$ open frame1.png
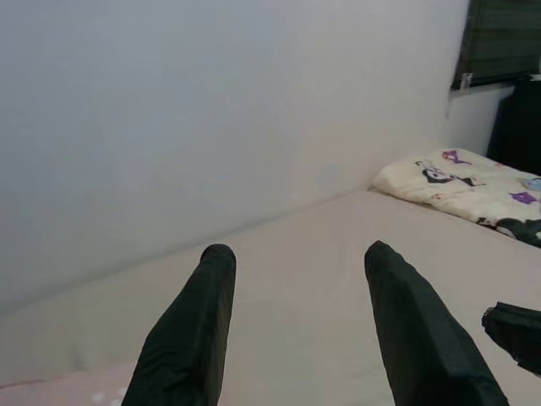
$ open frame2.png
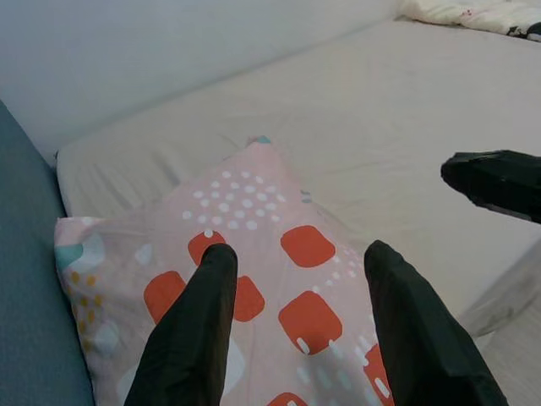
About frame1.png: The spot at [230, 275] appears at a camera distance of 10 cm.
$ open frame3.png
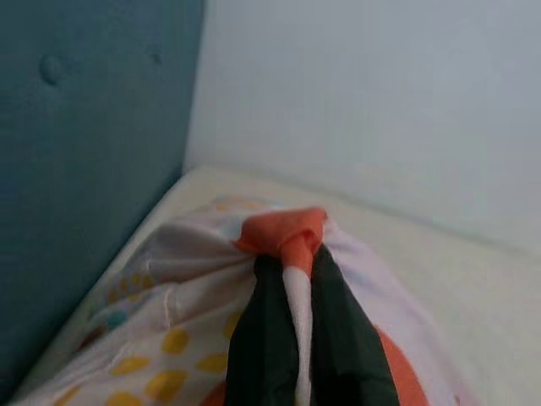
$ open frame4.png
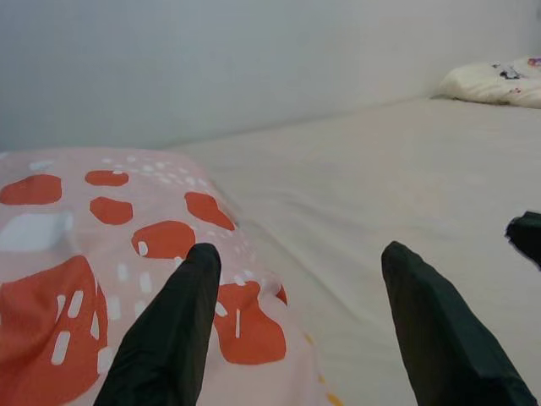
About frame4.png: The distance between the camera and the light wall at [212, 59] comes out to 83 cm.
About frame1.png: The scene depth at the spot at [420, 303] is 7 cm.
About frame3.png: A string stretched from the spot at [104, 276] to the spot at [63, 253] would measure 11 cm.
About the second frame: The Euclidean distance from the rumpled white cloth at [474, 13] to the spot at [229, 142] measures 92 cm.
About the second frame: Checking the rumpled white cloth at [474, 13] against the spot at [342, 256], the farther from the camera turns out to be the rumpled white cloth at [474, 13].
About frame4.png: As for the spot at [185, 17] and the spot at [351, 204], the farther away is the spot at [185, 17].
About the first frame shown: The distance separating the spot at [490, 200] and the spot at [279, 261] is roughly 73 cm.
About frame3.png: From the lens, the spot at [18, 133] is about 22 cm away.
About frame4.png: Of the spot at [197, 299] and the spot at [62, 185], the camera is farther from the spot at [62, 185].
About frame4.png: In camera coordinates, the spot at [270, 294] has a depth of 27 cm.
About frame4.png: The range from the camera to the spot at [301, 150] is 78 cm.
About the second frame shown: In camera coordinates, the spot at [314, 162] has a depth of 70 cm.
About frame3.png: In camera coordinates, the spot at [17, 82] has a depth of 21 cm.
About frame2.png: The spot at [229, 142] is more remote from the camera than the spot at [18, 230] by 37 cm.
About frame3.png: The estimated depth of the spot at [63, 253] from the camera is 31 cm.
